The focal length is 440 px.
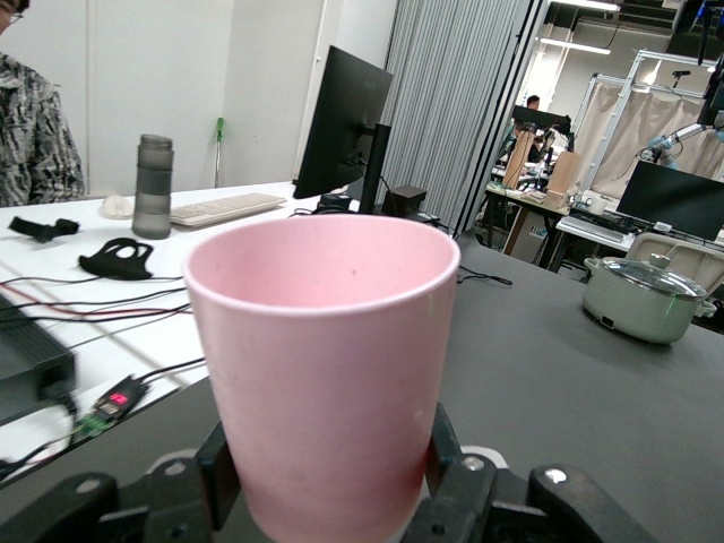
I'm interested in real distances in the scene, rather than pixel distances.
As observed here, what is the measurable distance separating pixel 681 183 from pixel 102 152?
3.06 m

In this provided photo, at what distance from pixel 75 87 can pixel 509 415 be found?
219.1 cm

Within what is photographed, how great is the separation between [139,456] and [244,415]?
42.8cm

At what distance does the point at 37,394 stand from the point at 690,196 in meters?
2.98

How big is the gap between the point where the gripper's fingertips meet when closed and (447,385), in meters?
0.56

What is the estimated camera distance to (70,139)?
4.227 feet

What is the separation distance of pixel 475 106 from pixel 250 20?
1.33 m

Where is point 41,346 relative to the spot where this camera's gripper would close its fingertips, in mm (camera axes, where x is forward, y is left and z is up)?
(314, 347, -15)

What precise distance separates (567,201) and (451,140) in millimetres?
846

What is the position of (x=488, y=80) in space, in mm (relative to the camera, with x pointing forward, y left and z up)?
(2372, -667, 1064)

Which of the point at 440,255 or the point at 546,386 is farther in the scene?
the point at 546,386

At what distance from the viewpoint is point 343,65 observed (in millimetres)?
898

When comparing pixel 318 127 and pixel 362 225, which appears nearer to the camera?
pixel 362 225

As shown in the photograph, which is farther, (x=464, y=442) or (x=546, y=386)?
(x=546, y=386)

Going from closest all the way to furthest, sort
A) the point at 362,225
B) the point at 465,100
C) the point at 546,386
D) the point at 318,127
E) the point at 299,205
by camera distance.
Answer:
the point at 362,225, the point at 546,386, the point at 318,127, the point at 299,205, the point at 465,100

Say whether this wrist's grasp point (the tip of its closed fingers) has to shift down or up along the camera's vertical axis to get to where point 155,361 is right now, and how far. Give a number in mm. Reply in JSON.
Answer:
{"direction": "down", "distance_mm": 52}

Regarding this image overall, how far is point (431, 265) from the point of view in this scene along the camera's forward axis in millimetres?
128

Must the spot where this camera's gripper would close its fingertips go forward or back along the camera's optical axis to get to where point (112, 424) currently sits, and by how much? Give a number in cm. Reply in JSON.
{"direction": "forward", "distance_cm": 30.9}

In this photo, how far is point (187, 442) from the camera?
475 millimetres

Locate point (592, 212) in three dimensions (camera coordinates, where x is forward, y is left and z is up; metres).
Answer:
(2.591, -1.347, 0.382)

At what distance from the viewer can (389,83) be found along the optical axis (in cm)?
128.5

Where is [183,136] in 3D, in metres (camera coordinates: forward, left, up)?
(2.441, 1.018, 0.784)

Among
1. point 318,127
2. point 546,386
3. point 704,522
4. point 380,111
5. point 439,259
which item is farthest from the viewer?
point 380,111

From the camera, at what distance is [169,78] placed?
225.2 centimetres

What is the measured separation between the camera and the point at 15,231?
80.0 centimetres

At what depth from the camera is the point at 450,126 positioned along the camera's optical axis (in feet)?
8.25

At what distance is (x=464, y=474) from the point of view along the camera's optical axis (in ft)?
0.36
